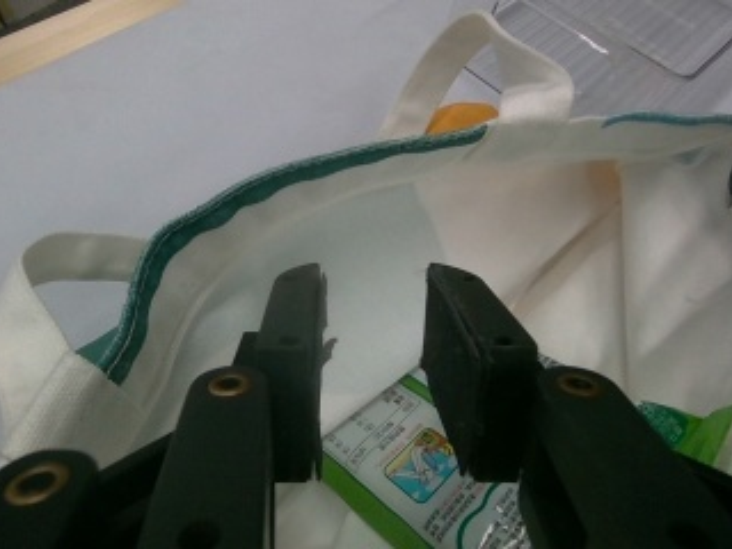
<question>Which one is farther, camera-wise: the green carton pack near (412, 456) or the point at (506, 449)?</question>
<answer>the green carton pack near (412, 456)</answer>
<question>From where this photo was taken, how far away is the point at (419, 387) in inches?</question>
<answer>8.4 inches</answer>
<question>Tell me the distance from the viewpoint to the point at (470, 51). Use inches.</question>
<answer>10.0 inches</answer>
<question>Is the point at (165, 99) nearer than 8 inches to the camera or not? Answer yes or no.</question>
<answer>no</answer>
<question>i need the depth for the point at (694, 44)
Use inches.</question>
<answer>16.4 inches</answer>
<question>Under 4 inches from the camera, the point at (303, 403)? Answer yes or no.</question>
<answer>yes</answer>
<question>From the camera, how far is the point at (408, 282) in inches?</question>
<answer>8.7 inches</answer>
<question>Measure the point at (694, 44) to the green carton pack near (412, 456), straight line. Use inches.</question>
<answer>16.4 inches</answer>
